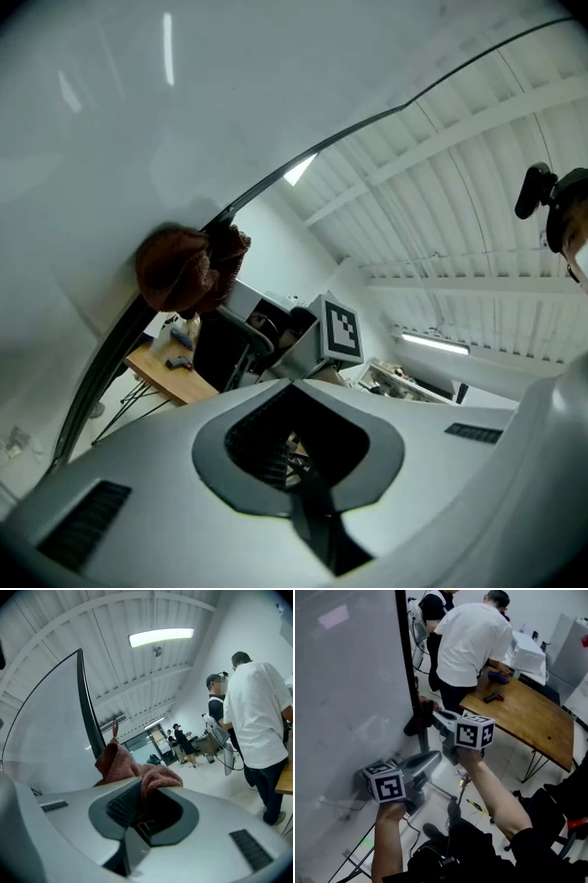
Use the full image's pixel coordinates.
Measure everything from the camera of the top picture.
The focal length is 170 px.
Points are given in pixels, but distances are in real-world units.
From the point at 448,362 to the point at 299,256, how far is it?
3474 millimetres

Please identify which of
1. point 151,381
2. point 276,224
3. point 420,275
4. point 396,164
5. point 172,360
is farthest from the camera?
point 276,224

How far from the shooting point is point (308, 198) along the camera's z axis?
96.24 inches

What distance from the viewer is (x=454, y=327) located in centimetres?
218.4

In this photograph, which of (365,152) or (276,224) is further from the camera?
(276,224)

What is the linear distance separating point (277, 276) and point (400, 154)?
6.875 ft

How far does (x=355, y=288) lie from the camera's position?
2951mm

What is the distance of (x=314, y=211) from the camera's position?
2.60 metres

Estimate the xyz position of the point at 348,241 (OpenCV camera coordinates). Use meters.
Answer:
(0.874, -0.838, 2.646)

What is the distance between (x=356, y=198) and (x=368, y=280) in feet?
5.12

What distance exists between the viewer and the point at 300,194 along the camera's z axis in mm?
2480

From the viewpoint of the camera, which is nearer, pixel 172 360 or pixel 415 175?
pixel 172 360

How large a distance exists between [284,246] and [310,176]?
107.7cm

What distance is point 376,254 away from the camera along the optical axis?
2.39 m

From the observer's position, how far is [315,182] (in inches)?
82.90

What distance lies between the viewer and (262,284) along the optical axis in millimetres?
2491

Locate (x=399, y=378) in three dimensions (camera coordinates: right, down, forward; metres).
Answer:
(1.998, 1.625, 2.844)
